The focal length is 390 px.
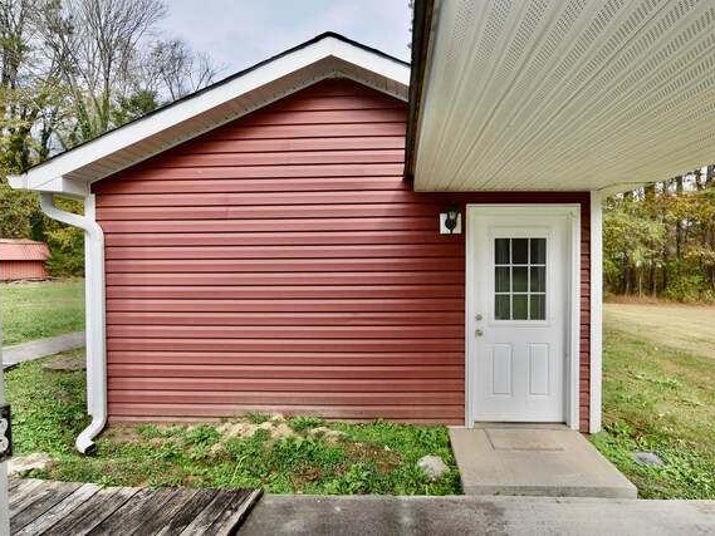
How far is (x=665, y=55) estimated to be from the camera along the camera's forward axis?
1234 millimetres

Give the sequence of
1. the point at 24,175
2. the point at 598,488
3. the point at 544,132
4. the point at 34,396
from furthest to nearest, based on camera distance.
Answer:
1. the point at 34,396
2. the point at 24,175
3. the point at 598,488
4. the point at 544,132

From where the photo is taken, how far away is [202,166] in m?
3.65

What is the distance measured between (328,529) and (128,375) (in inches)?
99.1

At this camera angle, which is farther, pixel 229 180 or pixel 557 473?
pixel 229 180

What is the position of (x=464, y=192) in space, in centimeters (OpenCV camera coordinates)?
(97, -68, 345)

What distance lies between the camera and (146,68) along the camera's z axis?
10.3m

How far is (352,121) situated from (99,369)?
3202 millimetres

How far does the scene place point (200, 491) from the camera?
254 cm

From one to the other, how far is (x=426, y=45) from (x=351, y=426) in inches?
121

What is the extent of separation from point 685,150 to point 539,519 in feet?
7.62

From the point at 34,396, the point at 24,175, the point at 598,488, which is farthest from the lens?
the point at 34,396

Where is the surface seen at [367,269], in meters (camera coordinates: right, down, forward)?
(0.10, 0.01, 3.56)

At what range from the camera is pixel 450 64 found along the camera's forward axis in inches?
55.6

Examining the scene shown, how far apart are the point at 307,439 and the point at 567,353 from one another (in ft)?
7.91

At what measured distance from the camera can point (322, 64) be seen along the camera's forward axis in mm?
3440

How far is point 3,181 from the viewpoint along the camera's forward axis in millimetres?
7361

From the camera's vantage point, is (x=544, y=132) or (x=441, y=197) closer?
(x=544, y=132)

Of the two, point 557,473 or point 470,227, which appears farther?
point 470,227

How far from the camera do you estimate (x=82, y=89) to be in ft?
31.2

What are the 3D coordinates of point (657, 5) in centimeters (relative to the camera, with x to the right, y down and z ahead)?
(82, -72, 102)

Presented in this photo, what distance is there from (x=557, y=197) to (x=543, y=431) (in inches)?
81.0

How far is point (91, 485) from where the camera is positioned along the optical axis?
8.48 feet
